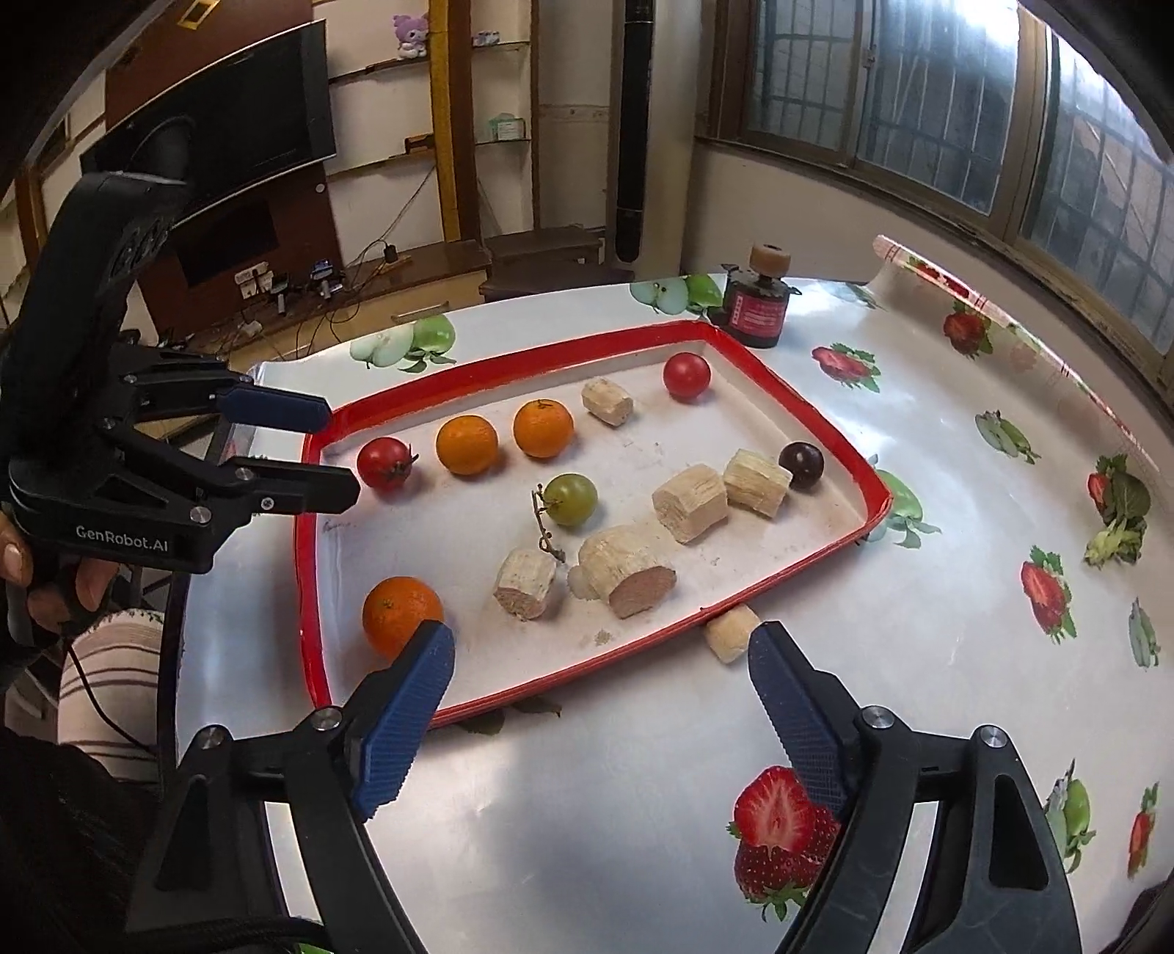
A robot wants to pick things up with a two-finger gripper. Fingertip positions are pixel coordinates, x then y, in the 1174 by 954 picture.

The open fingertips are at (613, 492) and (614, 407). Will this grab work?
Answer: No

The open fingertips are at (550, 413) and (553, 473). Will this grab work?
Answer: Yes

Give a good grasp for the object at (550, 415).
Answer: [[502, 418], [584, 471]]

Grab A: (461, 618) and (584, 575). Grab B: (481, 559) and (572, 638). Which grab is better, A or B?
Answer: B

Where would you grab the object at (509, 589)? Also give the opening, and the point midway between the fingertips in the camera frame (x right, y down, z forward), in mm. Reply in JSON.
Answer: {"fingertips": [[511, 523], [555, 652]], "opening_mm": 72, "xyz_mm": [-31, 36, 204]}

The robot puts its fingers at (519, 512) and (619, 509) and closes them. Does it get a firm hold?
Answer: Yes

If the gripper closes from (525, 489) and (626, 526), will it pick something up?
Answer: Yes

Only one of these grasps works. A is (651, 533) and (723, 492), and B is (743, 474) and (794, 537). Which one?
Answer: A

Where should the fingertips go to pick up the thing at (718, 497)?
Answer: [[652, 478], [733, 544]]

